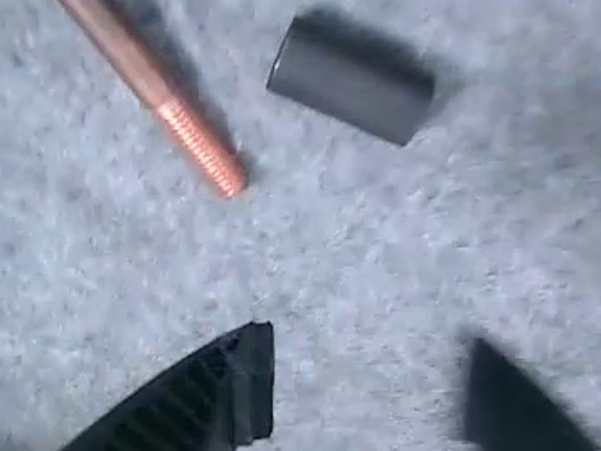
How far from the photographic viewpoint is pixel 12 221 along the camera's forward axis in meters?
0.20

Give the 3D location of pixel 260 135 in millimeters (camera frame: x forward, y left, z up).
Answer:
(187, 10, 22)

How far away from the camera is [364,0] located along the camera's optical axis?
0.17 m

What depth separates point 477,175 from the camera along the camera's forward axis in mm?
187

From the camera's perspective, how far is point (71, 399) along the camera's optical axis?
23.7 centimetres

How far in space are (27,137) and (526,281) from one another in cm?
13.4

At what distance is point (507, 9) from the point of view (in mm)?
167

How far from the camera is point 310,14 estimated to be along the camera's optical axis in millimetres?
172

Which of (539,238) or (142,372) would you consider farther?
(142,372)

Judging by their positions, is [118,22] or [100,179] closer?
[118,22]

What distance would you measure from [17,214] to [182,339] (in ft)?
0.18

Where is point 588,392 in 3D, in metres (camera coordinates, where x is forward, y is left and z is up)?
(0.219, -0.084, -0.049)

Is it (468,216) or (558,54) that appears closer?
(558,54)

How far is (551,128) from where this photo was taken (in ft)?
0.59

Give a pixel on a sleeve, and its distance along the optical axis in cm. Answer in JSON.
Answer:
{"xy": [351, 78], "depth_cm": 16.3}

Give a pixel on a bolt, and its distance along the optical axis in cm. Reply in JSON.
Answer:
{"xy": [127, 47], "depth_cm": 16.8}

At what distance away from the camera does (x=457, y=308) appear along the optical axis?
0.683 ft

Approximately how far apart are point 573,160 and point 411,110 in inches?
1.85

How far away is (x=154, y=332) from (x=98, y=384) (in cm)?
2.8
